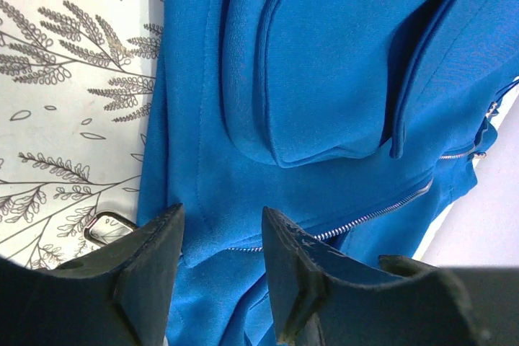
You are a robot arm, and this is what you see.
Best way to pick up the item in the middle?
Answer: Pinch a loose fold gently, avoid snagging.
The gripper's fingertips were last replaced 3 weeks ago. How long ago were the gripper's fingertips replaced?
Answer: They were replaced 3 weeks ago.
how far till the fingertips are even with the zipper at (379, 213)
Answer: about 3.7 cm
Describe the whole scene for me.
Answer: A blue fabric item, likely a garment or bag, is spread out with flaps and metal-toothed zips showing. It lies on a white surface printed with dark leafy sprigs, and a small dark loop sits near its left edge.
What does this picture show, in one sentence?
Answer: Two dark gripper fingers are positioned over a blue fabric item with metal zips, laid on a leaf-patterned white surface.
